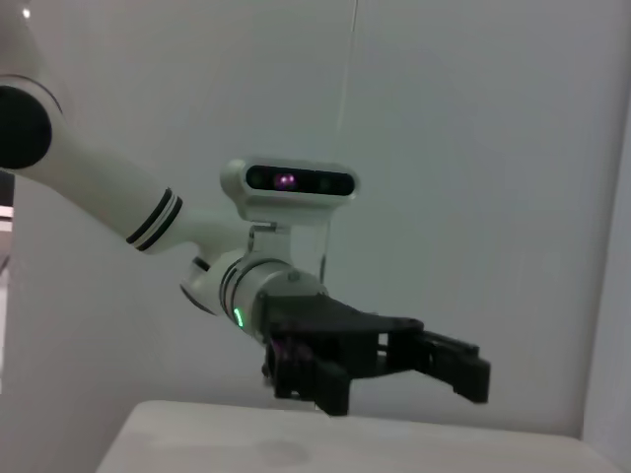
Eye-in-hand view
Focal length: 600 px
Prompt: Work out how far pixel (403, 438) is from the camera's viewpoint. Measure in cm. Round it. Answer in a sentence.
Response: I'd say 75 centimeters.

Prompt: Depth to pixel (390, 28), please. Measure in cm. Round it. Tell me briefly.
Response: Roughly 77 centimeters.

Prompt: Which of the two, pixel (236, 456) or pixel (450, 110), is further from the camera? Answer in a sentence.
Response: It would be pixel (450, 110).

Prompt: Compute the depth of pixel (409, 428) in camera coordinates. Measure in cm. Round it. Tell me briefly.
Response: Estimated at 79 centimeters.

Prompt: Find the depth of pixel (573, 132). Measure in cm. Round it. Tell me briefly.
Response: Somewhere near 82 centimeters.

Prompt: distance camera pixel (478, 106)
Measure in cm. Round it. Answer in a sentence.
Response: That's 80 centimeters.

